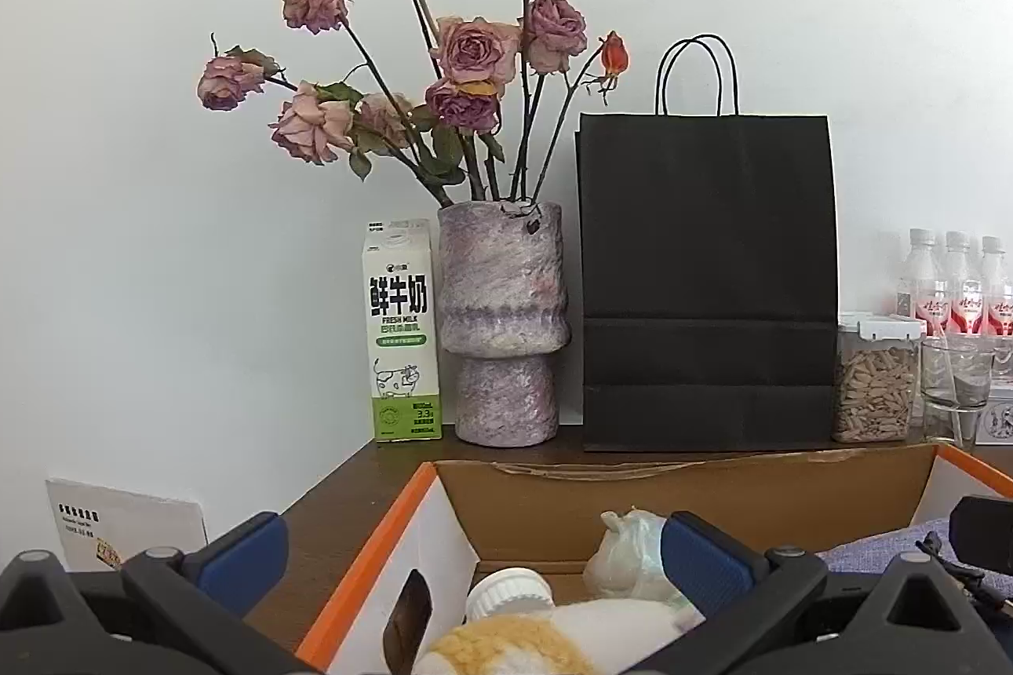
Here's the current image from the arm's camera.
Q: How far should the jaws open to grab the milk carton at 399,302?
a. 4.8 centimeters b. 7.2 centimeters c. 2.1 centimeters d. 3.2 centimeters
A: b
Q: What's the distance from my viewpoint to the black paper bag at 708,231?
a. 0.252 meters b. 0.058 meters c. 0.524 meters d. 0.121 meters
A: c
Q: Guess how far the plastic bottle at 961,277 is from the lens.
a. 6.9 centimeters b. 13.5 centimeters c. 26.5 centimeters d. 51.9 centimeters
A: d
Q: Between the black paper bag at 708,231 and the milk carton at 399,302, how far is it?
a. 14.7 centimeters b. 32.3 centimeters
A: b
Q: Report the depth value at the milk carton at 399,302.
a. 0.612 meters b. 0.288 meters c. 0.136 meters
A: a
